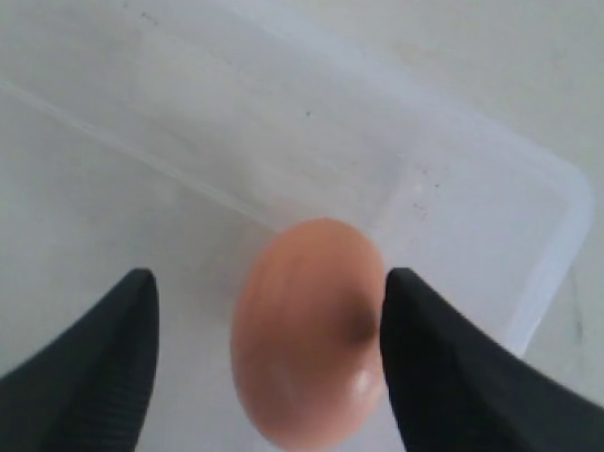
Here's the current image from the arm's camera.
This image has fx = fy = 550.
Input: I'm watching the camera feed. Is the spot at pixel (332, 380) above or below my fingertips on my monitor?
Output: Below.
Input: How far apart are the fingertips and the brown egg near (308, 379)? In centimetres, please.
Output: 1.9 cm.
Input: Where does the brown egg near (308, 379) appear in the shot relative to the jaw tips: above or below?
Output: Below.
